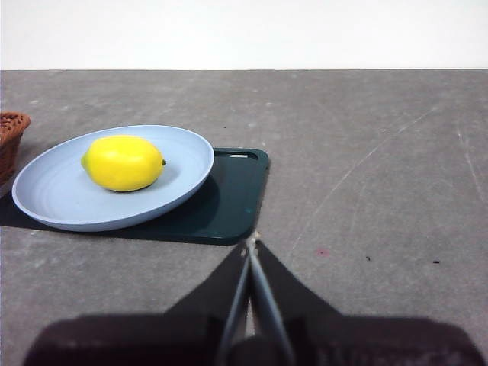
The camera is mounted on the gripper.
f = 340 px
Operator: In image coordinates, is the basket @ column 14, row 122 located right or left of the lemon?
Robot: left
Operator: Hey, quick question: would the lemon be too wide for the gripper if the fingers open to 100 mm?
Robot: no
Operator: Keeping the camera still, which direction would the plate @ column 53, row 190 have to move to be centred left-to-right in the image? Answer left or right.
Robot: right
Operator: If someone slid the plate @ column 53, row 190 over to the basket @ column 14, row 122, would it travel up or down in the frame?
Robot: up
